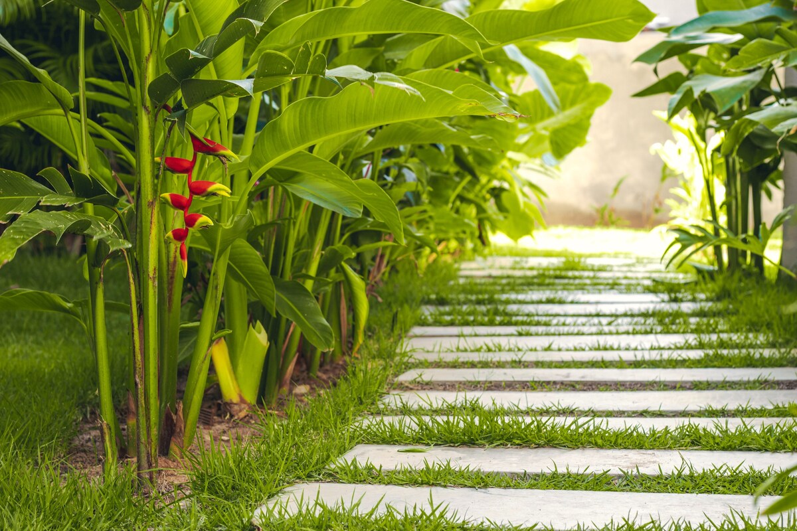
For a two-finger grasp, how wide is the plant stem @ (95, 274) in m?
0.03 m

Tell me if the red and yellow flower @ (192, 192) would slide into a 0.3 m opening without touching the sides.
yep

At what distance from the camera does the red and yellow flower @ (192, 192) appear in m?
2.22 m

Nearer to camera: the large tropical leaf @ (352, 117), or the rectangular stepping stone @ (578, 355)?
the large tropical leaf

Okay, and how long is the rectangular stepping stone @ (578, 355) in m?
1.19 m

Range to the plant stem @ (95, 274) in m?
2.32 m

